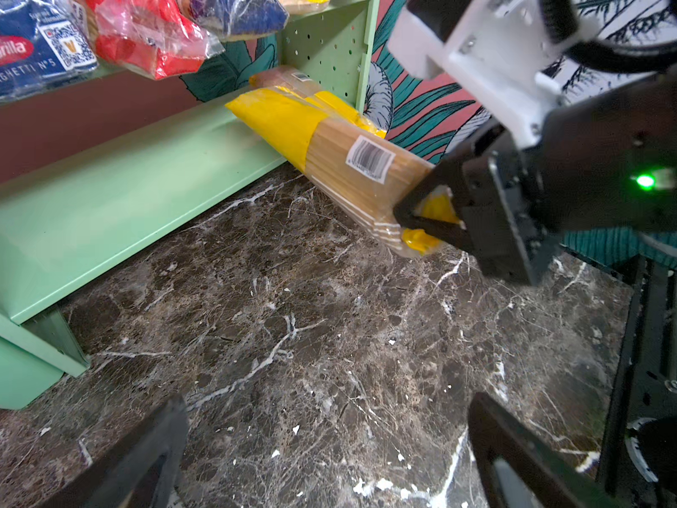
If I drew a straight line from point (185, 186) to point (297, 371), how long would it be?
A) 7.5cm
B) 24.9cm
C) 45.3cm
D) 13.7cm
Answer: B
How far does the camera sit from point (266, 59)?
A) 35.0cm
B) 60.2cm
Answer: B
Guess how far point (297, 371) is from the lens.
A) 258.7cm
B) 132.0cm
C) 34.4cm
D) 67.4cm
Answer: C
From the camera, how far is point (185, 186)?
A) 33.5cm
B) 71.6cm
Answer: A
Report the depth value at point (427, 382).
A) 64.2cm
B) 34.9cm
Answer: B
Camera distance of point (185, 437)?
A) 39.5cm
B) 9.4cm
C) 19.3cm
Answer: B
